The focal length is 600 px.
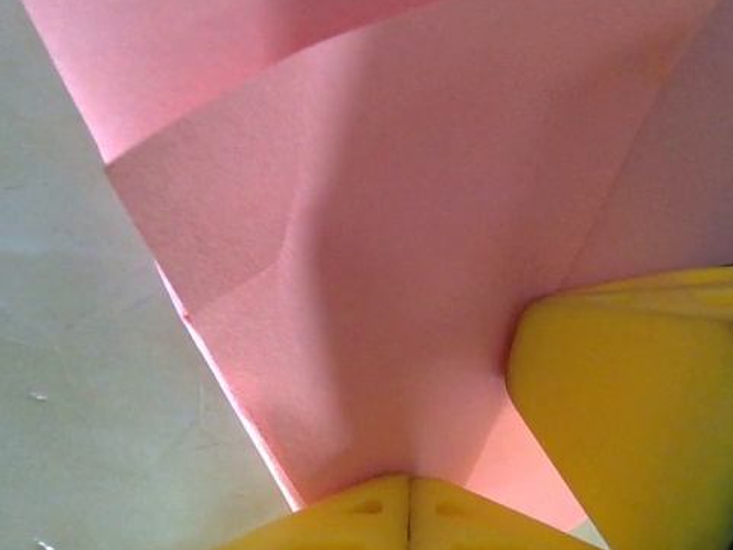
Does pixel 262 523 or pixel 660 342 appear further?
pixel 262 523

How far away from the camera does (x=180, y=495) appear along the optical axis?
0.262 ft

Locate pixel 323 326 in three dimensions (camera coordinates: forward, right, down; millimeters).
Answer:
(76, -5, 7)

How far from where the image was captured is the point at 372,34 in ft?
0.227

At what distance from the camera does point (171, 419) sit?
0.251 feet

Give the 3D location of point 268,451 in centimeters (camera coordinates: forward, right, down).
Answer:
(8.2, -1.3, 2.4)

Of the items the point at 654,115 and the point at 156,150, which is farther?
the point at 654,115

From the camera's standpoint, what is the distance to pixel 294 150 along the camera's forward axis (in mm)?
69

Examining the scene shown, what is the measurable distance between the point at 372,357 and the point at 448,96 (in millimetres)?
35

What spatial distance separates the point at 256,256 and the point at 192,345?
14 millimetres

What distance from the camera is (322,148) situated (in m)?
0.070

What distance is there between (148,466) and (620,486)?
0.058m

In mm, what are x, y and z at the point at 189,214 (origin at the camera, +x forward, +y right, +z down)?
(68, -19, -7)

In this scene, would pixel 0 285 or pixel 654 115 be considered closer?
pixel 0 285

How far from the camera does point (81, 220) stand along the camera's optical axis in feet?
0.218

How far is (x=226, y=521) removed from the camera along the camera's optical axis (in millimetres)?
83

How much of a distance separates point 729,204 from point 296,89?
0.078 meters

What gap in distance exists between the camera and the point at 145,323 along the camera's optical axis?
2.84 inches

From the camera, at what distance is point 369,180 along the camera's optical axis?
0.240 feet
